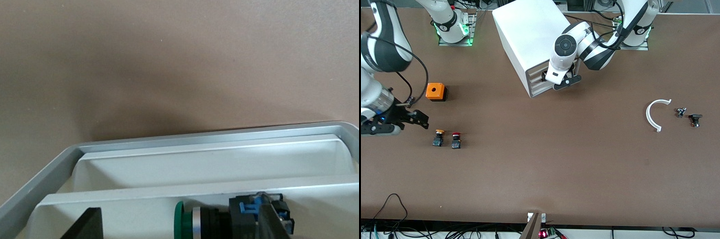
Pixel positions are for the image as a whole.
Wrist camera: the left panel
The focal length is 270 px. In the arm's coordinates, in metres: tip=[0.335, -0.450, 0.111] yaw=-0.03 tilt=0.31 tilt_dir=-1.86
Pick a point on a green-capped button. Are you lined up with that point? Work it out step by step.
Green-capped button: at (203, 229)
Spot straight below the gripper: (182, 211)
Gap right in the picture ≈ 0.013 m
Gap up in the picture ≈ -0.014 m
Picture right, in the arm's axes = (cos(yaw), sin(yaw)) = (cos(-0.03), sin(-0.03)) = (1.000, -0.030)
Picture up, in the arm's axes = (-sin(yaw), cos(yaw)) = (0.030, 1.000)
Move = gap right × picture right + gap up × picture up = 0.013 × (1.000, -0.030) + (-0.014) × (0.030, 1.000) = (0.013, -0.014) m
New position = tip + move = (0.335, -0.450) + (0.013, -0.014) = (0.348, -0.464) m
Distance to move = √(0.013² + (-0.014)²) = 0.019 m
Lined up (within 0.02 m)? 0.019 < 0.02, so yes
